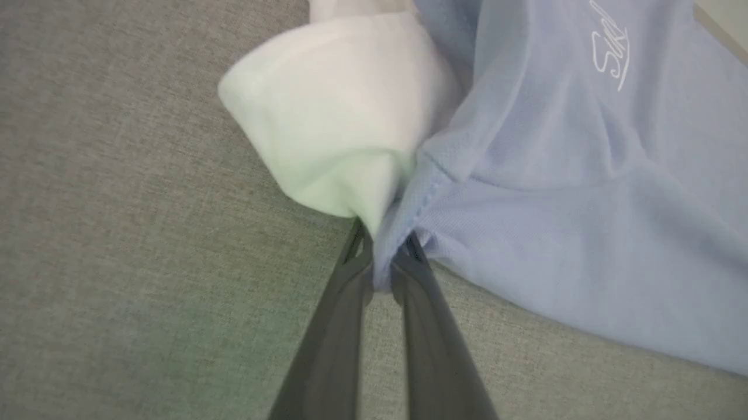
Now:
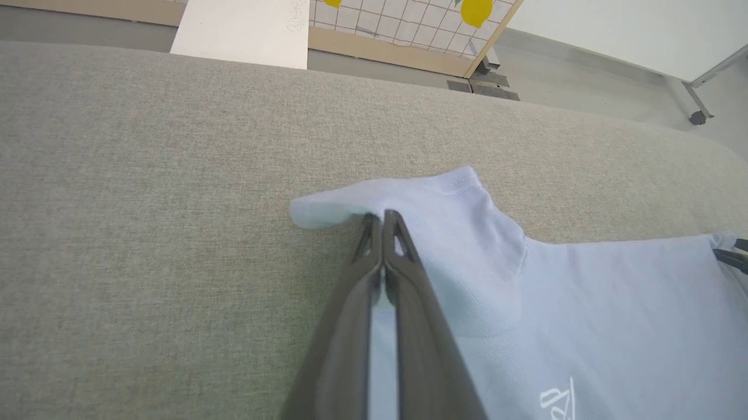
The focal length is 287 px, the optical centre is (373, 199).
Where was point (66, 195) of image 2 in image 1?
out of view
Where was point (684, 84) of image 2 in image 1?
out of view
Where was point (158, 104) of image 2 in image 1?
out of view
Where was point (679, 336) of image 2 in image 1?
out of view
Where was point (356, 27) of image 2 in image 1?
out of view
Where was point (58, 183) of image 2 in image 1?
out of view
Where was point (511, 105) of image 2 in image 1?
out of view
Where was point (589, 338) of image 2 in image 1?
[685, 109]
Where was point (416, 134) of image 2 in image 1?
out of view
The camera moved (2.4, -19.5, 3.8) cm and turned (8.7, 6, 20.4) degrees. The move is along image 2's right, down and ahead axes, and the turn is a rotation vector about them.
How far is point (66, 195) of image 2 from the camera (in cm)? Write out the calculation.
In image 1: out of view, so can't triangulate
Depth by eye ≈ 14.3 cm
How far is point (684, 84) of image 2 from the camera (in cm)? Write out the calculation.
In image 1: out of view, so can't triangulate
Depth by eye ≈ 122.9 cm
